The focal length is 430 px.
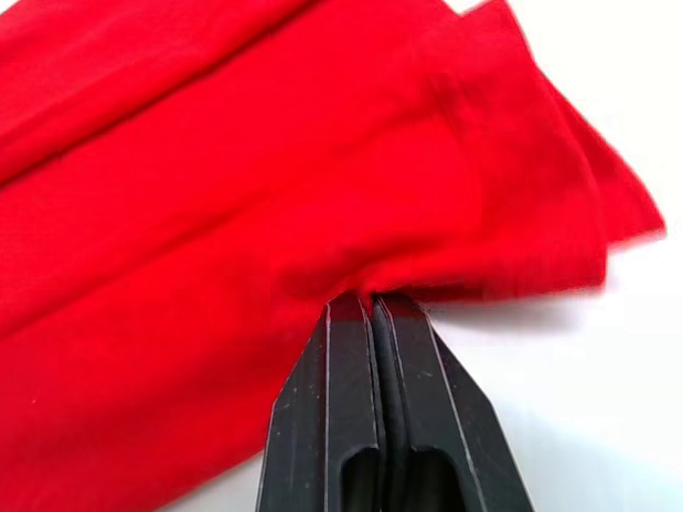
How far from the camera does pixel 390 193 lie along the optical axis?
98 millimetres

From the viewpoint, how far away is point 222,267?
4.36 inches

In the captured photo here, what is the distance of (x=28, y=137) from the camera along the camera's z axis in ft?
0.468

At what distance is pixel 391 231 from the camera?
0.300 feet

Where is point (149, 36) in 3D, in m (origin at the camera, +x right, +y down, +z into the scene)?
(-0.064, -0.073, 0.143)

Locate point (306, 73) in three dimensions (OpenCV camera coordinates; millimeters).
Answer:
(-10, -52, 123)

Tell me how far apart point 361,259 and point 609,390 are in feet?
0.178

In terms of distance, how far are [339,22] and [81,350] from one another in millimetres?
117

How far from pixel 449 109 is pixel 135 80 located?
0.102 metres

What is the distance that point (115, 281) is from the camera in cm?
12.0

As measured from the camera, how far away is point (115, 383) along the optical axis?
0.357 ft

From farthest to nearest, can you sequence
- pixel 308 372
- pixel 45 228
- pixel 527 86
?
1. pixel 45 228
2. pixel 527 86
3. pixel 308 372

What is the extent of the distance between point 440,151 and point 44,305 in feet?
0.386

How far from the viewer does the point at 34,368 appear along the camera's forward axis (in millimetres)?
117

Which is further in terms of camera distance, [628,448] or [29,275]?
[29,275]

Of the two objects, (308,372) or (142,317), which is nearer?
(308,372)

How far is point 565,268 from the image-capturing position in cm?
8.0

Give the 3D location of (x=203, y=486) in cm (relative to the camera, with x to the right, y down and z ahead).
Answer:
(-3.2, 5.3, 9.9)

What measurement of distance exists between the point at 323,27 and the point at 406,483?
0.394 feet

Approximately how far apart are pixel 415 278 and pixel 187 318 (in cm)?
5.9

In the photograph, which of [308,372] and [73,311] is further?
[73,311]

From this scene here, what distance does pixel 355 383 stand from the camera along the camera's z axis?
6.3 centimetres

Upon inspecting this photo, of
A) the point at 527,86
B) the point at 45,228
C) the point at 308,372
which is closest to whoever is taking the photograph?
the point at 308,372
